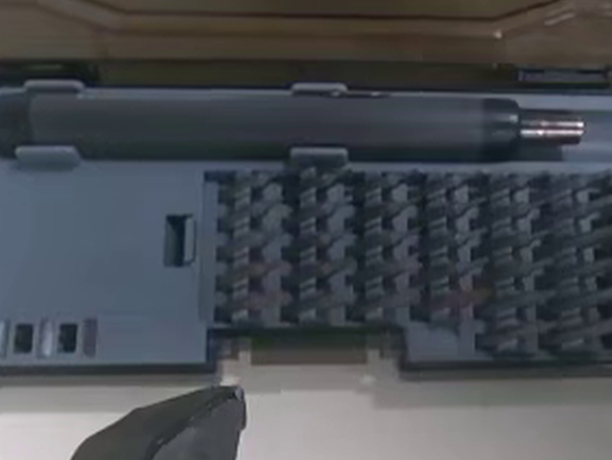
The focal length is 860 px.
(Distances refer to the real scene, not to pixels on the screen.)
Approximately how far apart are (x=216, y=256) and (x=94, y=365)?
1.65 inches

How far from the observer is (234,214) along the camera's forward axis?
0.235 m

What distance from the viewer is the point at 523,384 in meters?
0.226

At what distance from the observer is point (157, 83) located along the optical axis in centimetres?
26.0

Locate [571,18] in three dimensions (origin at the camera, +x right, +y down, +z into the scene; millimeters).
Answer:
(79, -63, 256)

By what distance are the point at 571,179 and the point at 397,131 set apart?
50 mm

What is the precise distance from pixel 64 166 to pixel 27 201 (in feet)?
0.044

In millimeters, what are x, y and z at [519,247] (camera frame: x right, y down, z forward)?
(57, 5, 227)

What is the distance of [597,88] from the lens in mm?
253

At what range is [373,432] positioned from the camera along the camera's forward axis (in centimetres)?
22.4

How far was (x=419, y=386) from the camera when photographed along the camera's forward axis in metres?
0.228

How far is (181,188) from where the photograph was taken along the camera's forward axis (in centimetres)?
23.9

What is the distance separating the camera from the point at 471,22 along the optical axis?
257mm

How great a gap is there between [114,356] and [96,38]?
92mm

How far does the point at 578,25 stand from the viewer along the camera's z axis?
0.255 metres

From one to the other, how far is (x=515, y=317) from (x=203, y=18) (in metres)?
0.123

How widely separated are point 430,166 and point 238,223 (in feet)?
0.178

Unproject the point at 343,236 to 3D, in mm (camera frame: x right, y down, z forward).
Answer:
(10, 2, 231)
